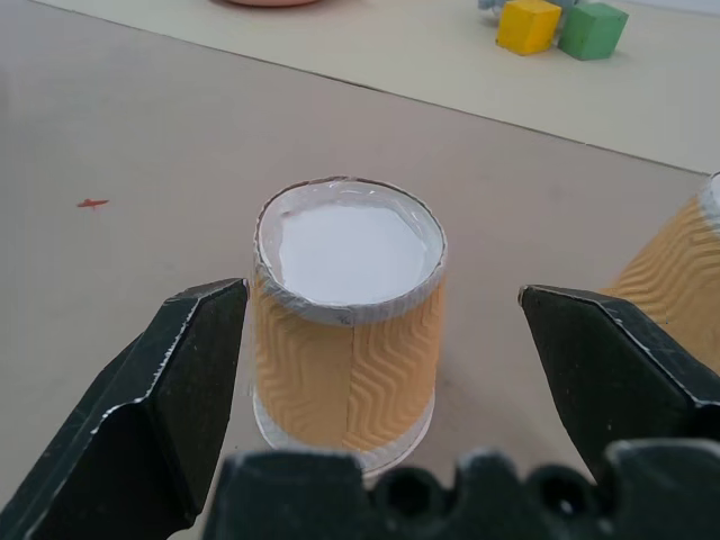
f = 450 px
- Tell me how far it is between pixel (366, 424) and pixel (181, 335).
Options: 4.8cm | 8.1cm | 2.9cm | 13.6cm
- 8.1cm
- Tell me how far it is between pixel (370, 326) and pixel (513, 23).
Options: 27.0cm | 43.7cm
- 43.7cm
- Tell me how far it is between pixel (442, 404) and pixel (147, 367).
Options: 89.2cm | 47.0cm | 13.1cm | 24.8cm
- 13.1cm
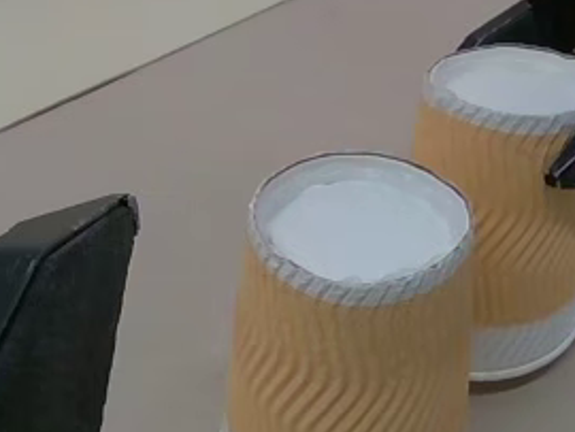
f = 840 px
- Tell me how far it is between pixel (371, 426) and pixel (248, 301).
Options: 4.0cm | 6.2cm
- 4.0cm
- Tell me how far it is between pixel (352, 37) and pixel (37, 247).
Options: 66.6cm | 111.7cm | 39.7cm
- 39.7cm
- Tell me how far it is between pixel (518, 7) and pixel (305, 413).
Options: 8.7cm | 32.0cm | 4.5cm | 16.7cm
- 16.7cm
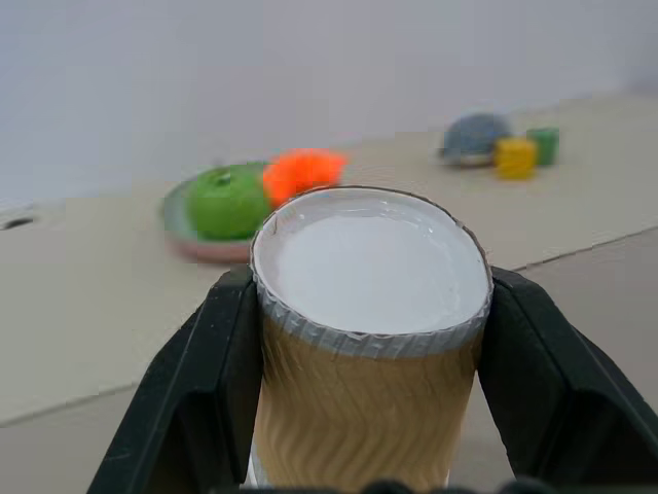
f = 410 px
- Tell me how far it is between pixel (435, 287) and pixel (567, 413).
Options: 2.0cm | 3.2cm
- 3.2cm
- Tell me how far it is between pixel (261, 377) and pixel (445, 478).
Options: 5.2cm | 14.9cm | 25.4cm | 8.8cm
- 5.2cm
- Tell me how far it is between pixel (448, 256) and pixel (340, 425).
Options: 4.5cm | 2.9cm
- 4.5cm
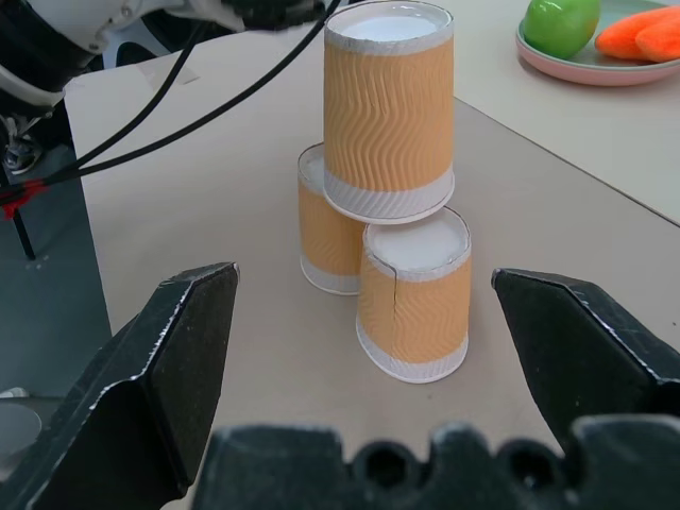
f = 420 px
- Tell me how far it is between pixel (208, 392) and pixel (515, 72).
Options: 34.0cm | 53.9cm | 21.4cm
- 53.9cm
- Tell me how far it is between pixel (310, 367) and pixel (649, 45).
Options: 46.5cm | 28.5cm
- 46.5cm
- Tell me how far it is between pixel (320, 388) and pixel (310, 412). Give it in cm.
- 1.5cm
